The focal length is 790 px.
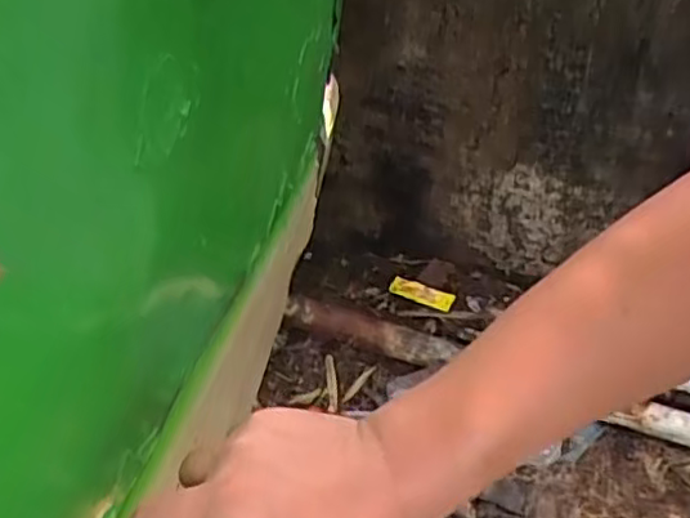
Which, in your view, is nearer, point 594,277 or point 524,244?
point 594,277

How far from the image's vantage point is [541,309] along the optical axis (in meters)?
0.34

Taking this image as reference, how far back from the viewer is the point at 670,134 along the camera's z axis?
1357mm

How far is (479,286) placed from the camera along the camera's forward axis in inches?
61.36

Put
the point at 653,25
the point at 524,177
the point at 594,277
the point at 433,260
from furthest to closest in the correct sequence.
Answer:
the point at 433,260
the point at 524,177
the point at 653,25
the point at 594,277

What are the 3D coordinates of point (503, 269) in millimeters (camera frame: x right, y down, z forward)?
(311, 21, 1541)

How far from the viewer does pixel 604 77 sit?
4.296ft

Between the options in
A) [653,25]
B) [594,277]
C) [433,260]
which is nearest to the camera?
[594,277]

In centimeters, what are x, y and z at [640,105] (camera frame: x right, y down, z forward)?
(49.8, -25.9, 132.6)

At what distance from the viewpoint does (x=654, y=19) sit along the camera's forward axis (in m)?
1.28

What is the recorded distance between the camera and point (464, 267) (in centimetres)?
155.4

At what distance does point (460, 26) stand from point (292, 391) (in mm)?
676

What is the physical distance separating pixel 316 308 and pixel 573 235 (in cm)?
50.6

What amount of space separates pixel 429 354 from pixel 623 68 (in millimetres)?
578

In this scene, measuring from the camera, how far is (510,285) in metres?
1.53

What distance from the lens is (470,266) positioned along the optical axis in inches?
61.08

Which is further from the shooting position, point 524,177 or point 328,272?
point 328,272

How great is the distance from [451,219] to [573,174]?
0.790ft

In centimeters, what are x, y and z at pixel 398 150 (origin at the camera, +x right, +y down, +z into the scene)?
(10.2, -20.7, 150.6)

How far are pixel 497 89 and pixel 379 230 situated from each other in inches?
14.30

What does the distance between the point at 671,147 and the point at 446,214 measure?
414 mm

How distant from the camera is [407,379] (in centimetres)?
136.7

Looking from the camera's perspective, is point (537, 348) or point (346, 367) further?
point (346, 367)
